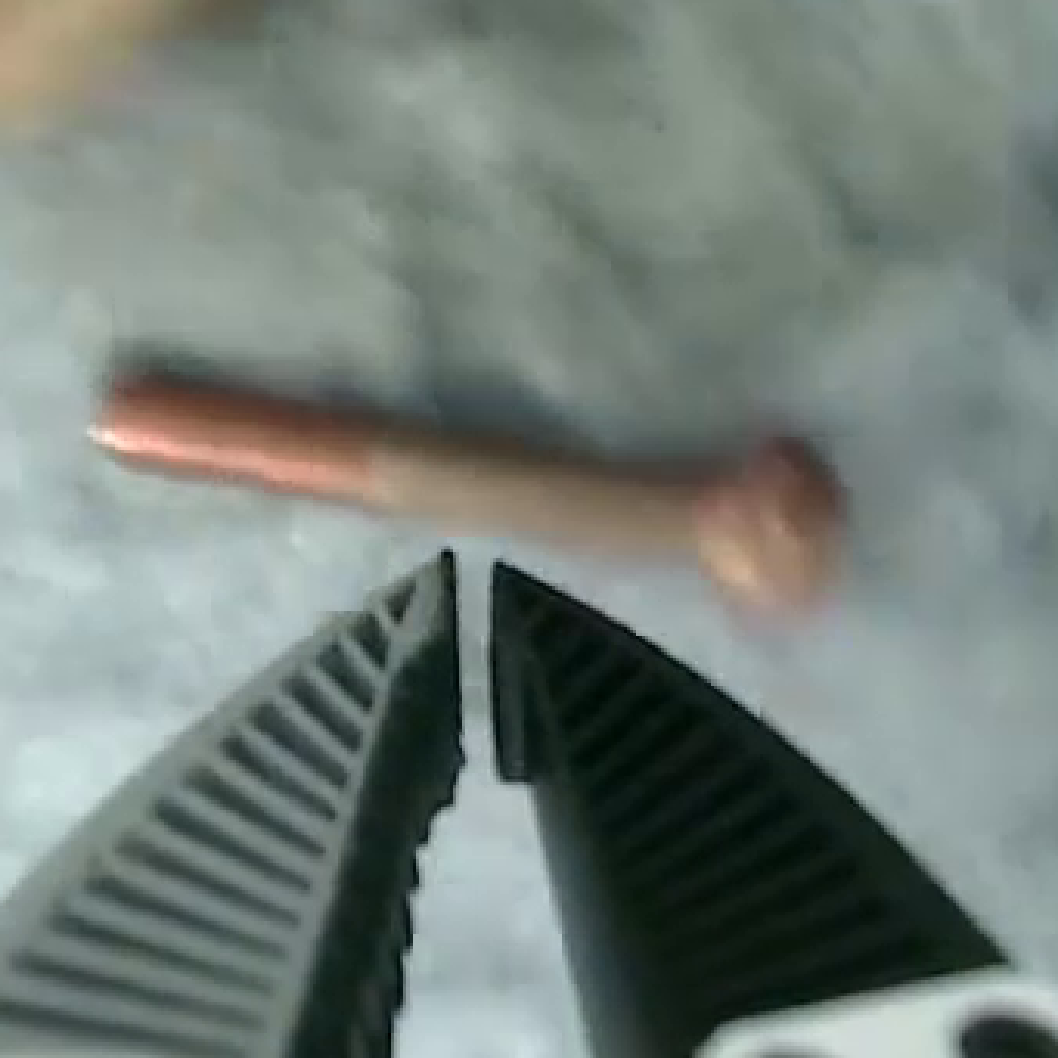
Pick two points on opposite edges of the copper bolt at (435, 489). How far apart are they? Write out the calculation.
Physical size ~ 7.5 cm
Opposite edges: (119, 458), (839, 530)
Size in pixels = sqrt((839 - 119)**2 + (530 - 458)**2) = 724 px
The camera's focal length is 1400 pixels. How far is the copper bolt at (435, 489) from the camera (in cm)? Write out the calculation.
Distance from the camera = focal length * physical size / size in pixels = 1400 * 7.5 / 724 = 14.5 cm
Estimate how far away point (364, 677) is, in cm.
10.9
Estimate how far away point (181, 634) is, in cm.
15.6
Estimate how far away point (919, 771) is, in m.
0.16
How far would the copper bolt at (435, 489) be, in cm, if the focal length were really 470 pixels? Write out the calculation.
Distance from the camera = focal length * physical size / size in pixels = 470 * 7.5 / 724 = 4.9 cm
